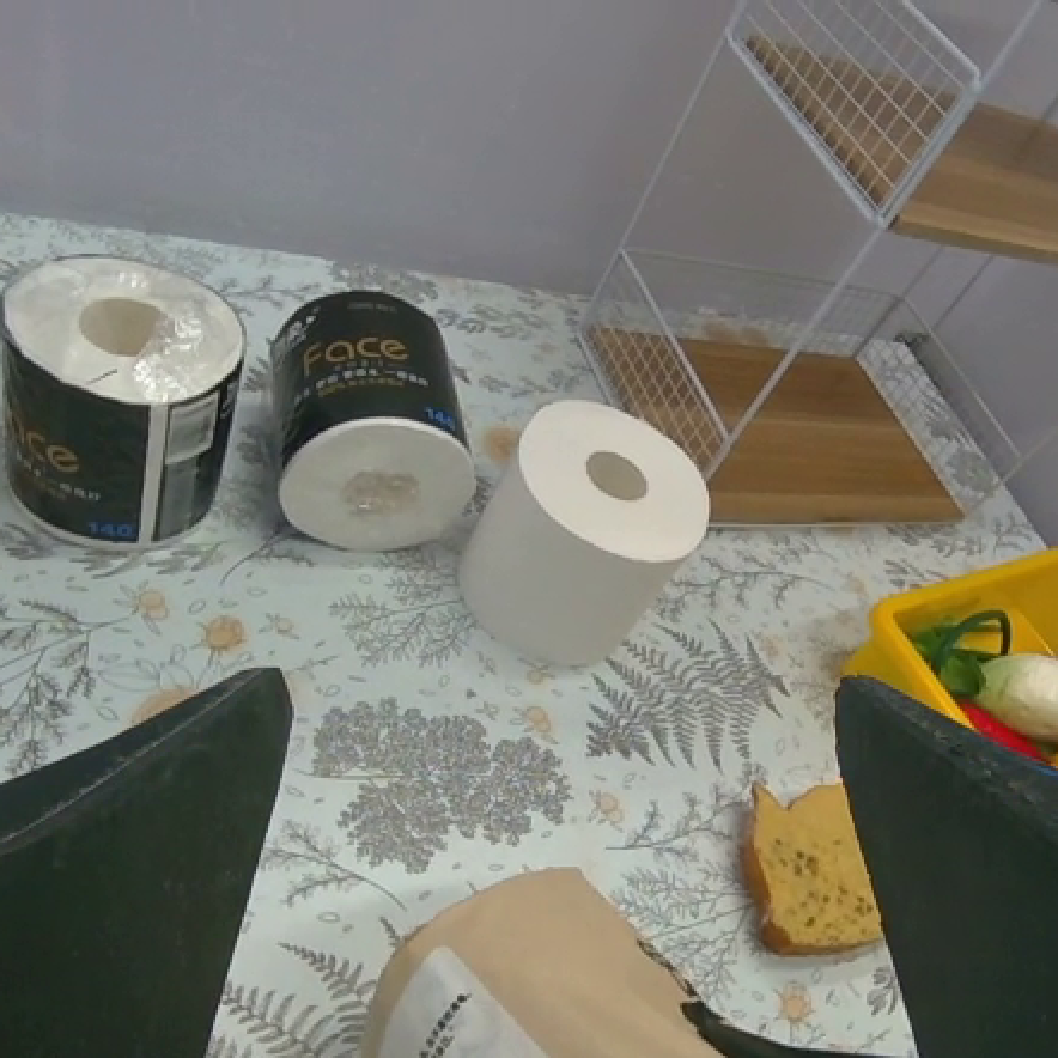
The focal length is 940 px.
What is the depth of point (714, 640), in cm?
59.3
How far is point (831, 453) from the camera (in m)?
0.754
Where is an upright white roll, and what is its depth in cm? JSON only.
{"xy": [582, 530], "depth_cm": 45.6}
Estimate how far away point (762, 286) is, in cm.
84.8
